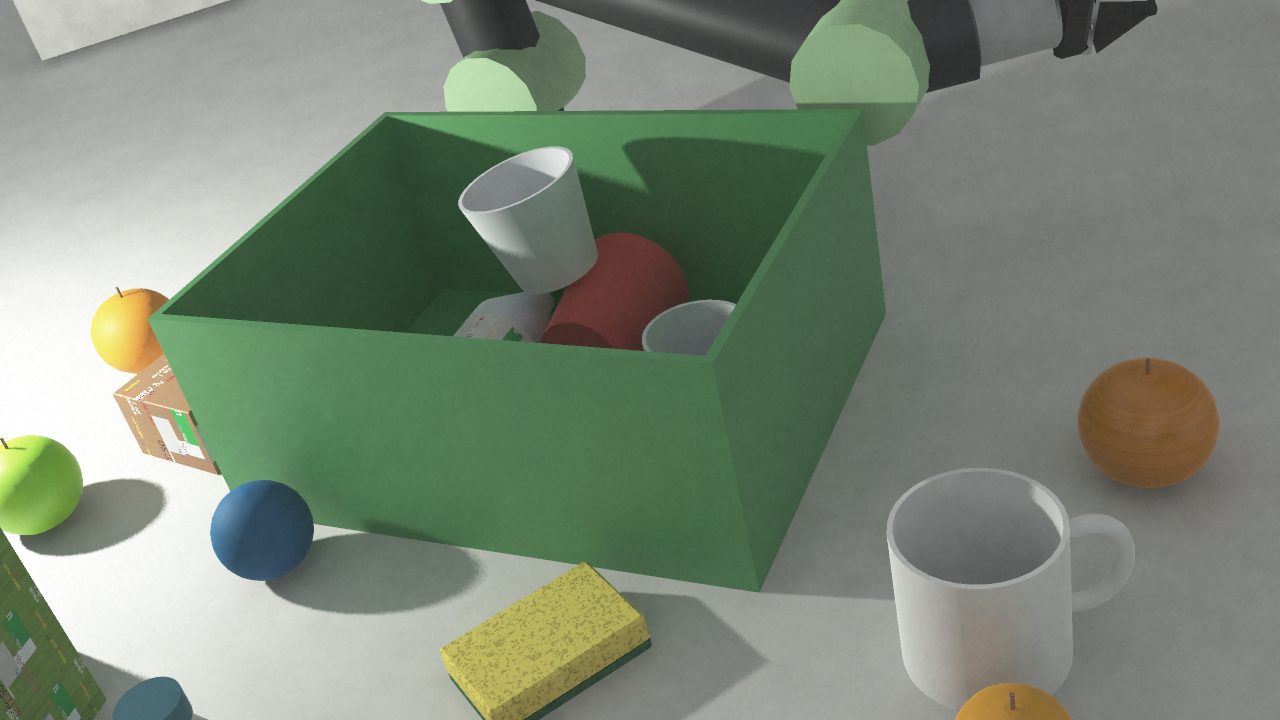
Quick one: depth of the spot at pixel (577, 339), in centimetres?
About 96.0 centimeters

Quick one: depth of the ball @ (262, 530), in centimetres?
About 87.1 centimeters

Quick one: depth of the sponge @ (546, 647), in centimetres?
About 77.3 centimeters

